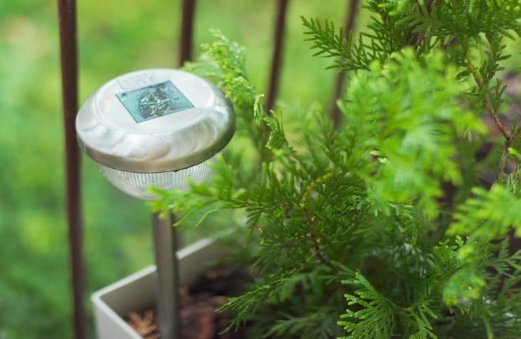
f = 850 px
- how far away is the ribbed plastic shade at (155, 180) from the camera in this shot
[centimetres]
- About 64.3 cm.
